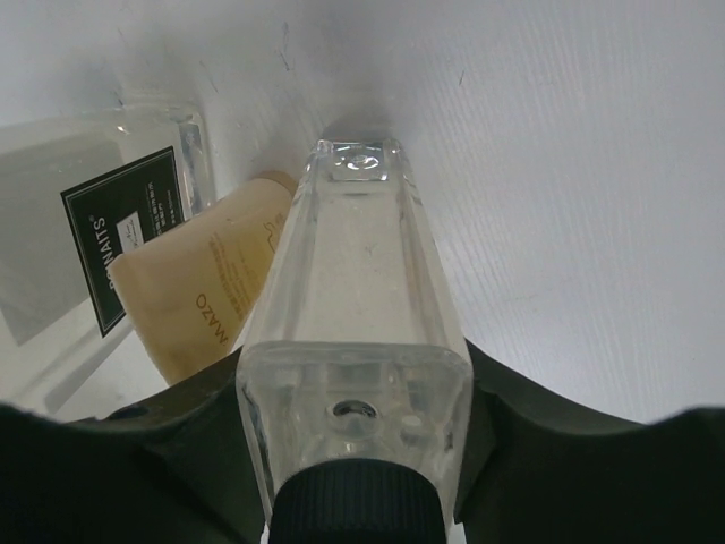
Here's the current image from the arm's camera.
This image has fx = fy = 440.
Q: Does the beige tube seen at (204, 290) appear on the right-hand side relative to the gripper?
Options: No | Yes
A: No
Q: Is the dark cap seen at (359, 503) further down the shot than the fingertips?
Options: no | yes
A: yes
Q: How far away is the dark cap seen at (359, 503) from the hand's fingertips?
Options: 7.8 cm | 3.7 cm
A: 7.8 cm
